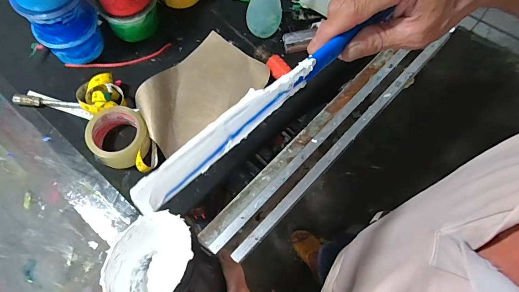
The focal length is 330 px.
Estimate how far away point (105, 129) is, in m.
0.54
